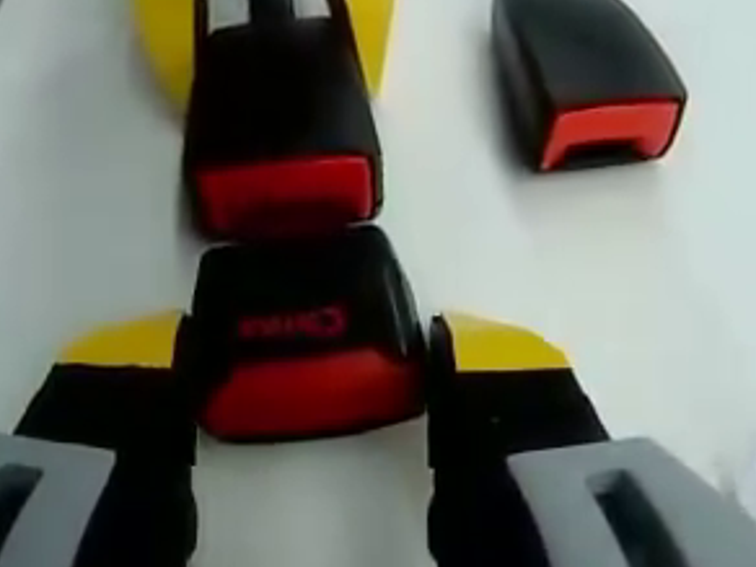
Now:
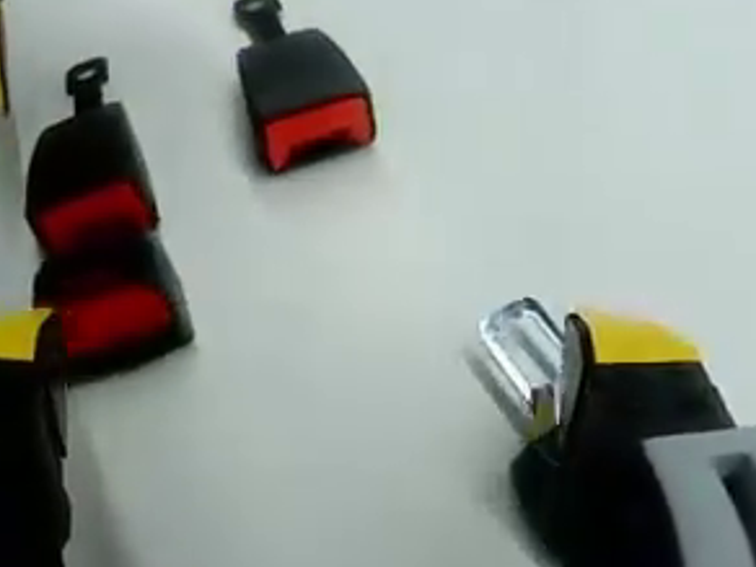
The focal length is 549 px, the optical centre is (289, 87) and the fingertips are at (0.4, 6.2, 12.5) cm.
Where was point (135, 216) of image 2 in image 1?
[353, 201]
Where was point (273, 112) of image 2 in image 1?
[567, 100]
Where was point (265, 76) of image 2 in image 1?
[546, 42]
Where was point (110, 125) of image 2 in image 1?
[310, 56]
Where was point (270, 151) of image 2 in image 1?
[547, 145]
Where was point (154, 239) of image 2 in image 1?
[377, 237]
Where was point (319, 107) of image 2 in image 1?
[625, 104]
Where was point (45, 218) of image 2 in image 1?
[212, 177]
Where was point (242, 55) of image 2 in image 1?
out of view
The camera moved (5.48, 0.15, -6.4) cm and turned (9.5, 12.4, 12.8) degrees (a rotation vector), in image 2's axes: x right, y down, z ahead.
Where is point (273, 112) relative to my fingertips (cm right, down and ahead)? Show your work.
Same point in image 1: (567, 100)
Lens distortion: too large to triangulate
Depth ≈ 22.1 cm
Right of the camera = (x − centre x) × depth ÷ focal length = (273 − 289) × 22.1 ÷ 549 = -0.6 cm
Down from the camera = (y − centre y) × depth ÷ focal length = (112 − 87) × 22.1 ÷ 549 = 1.0 cm
From the fingertips = (right, down, depth) − fingertips = (-0.6, 1.0, 22.1) − (0.4, 6.2, 12.5) = (-1.0, -5.2, 9.6) cm
Between the fingers? no
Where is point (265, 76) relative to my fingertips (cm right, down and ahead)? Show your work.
Same point in image 1: (546, 42)
Lens distortion: too large to triangulate
Depth ≈ 24.3 cm
Right of the camera = (x − centre x) × depth ÷ focal length = (265 − 289) × 24.3 ÷ 549 = -1.1 cm
Down from the camera = (y − centre y) × depth ÷ focal length = (76 − 87) × 24.3 ÷ 549 = -0.5 cm
From the fingertips = (right, down, depth) − fingertips = (-1.1, -0.5, 24.3) − (0.4, 6.2, 12.5) = (-1.5, -6.7, 11.8) cm
Between the fingers? no
